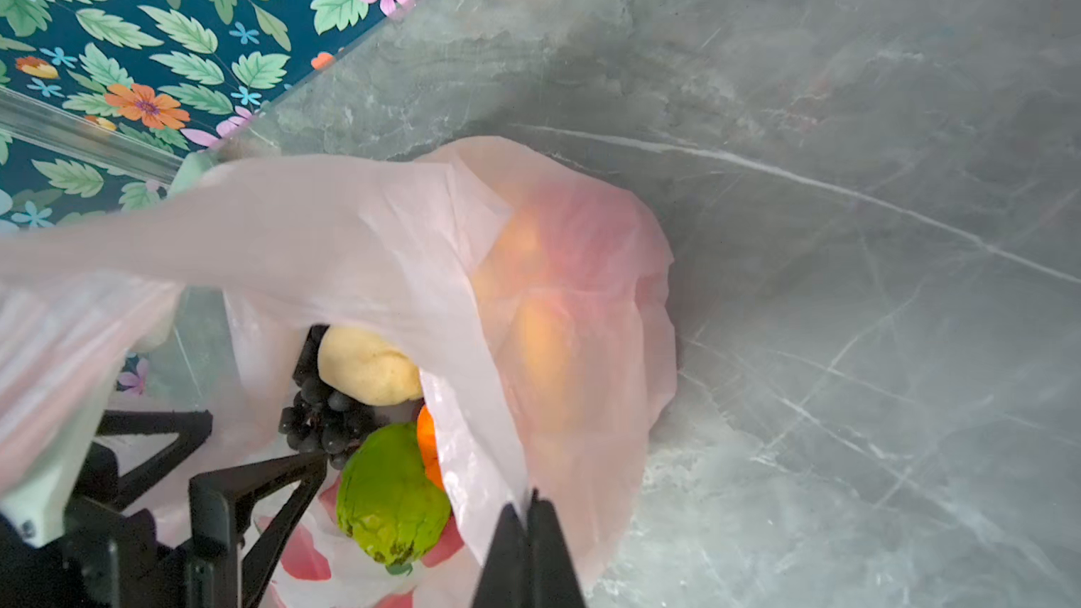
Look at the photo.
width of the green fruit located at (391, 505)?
Looks like 5.7cm.
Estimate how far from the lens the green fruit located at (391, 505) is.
Its depth is about 26.0cm.
